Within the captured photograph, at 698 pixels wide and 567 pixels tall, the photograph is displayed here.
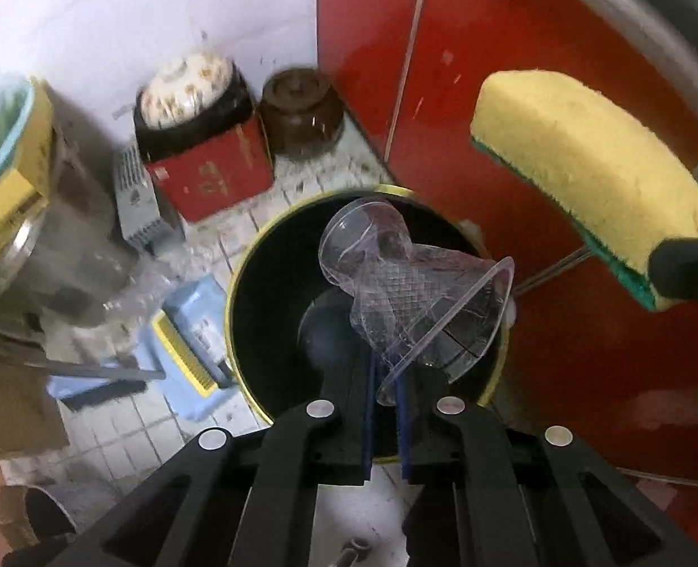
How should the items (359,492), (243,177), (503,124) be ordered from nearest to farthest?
(503,124), (359,492), (243,177)

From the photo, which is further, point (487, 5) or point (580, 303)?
point (580, 303)

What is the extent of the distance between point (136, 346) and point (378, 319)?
2.525 feet

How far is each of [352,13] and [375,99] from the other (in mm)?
190

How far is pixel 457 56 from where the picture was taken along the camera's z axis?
355 millimetres

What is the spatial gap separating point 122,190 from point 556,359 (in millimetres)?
994

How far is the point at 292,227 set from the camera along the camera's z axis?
32.6cm

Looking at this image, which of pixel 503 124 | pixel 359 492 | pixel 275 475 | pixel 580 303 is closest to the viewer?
pixel 275 475

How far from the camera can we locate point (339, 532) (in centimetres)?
64.5

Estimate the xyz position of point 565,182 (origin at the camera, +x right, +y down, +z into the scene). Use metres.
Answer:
(0.061, -0.028, 0.080)

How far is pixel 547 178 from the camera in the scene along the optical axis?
8.6 cm

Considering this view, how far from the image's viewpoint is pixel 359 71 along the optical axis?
625 millimetres

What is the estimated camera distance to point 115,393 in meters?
0.701

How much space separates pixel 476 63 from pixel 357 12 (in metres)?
0.316

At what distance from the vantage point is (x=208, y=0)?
19.90 inches

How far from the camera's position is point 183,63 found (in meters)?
0.536

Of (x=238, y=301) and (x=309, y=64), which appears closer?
(x=238, y=301)

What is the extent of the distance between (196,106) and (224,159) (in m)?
0.139

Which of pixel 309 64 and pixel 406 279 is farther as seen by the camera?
pixel 309 64

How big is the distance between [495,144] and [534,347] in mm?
549

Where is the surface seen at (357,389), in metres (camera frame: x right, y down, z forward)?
(0.002, 0.028, 0.087)

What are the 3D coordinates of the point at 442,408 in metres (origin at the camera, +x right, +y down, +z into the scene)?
(0.021, 0.029, 0.072)

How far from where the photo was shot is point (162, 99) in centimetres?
53.7
